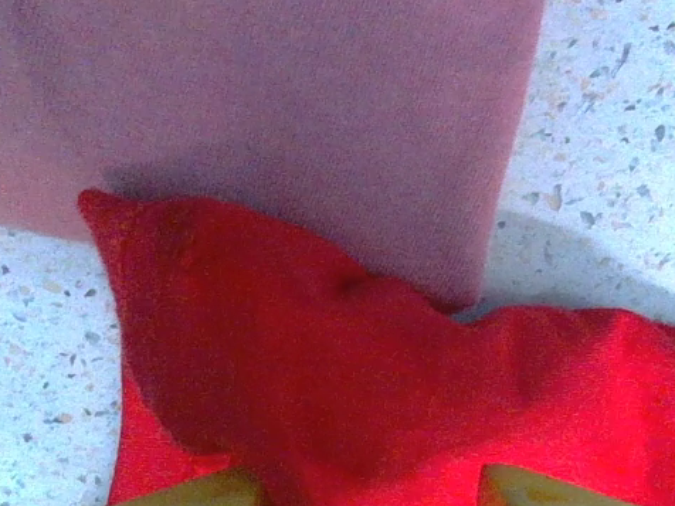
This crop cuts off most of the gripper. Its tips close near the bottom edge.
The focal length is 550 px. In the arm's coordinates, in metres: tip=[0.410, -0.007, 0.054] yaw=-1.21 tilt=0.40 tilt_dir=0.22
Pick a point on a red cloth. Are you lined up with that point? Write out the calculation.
Red cloth: at (336, 451)
Spot straight below the gripper: (373, 454)
Gap right in the picture ≈ -0.007 m
Gap up in the picture ≈ 0.001 m
Picture right, in the arm's axes = (cos(yaw), sin(yaw)) = (cos(-1.21), sin(-1.21)) = (0.353, -0.936)
Picture up, in the arm's axes = (-sin(yaw), cos(yaw)) = (0.936, 0.353)
Move = gap right × picture right + gap up × picture up = -0.007 × (0.353, -0.936) + 0.001 × (0.936, 0.353) = (-0.002, 0.007) m
Target = tip + move = (0.410, -0.007) + (-0.002, 0.007) = (0.408, 0.000) m
Distance to move = √((-0.002)² + 0.007²) = 0.007 m
Lined up (within 0.02 m)? 0.007 < 0.02, so yes
